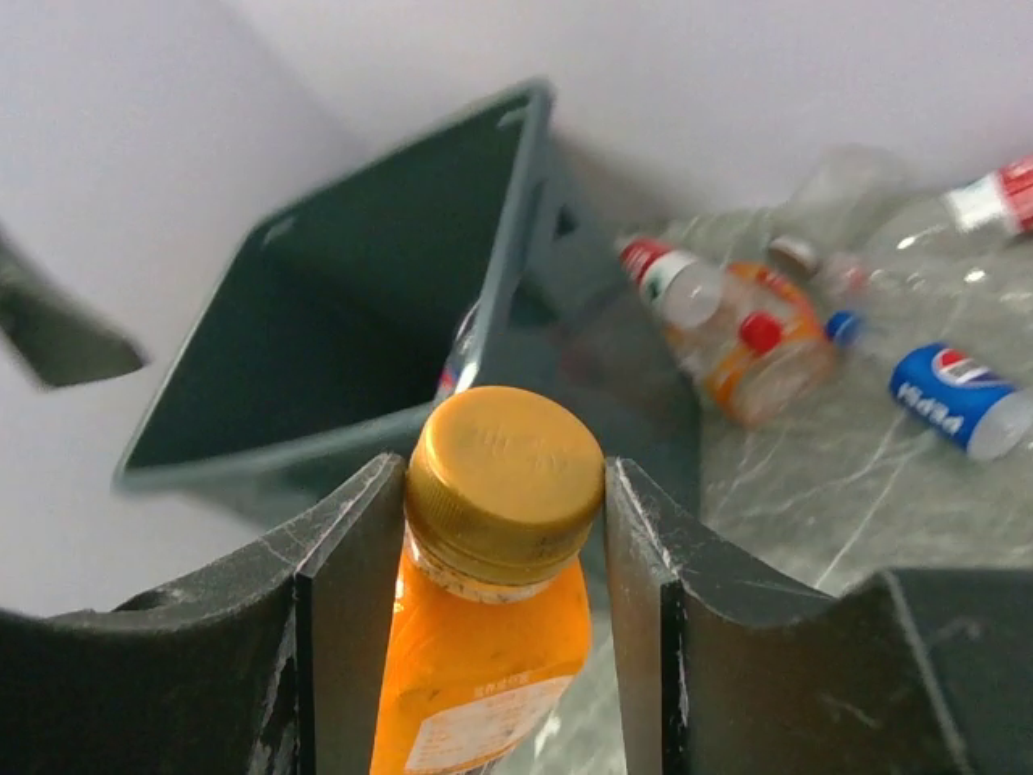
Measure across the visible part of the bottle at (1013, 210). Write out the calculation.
Real size ≈ 5.6 cm
Edges: (997, 169), (1022, 234)
Size in the image = √((1022 − 997)² + (234 − 169)²) = 70 px
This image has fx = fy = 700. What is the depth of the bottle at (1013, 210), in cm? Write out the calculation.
Distance from the camera = focal length × real size / size in the image = 700 × 5.6 / 70 = 56.0 cm
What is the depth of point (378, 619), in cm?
11.6
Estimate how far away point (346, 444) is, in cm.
34.8
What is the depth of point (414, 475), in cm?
13.7
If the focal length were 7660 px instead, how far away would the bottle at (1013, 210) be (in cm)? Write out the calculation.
Distance from the camera = focal length × real size / size in the image = 7660 × 5.6 / 70 = 612.8 cm
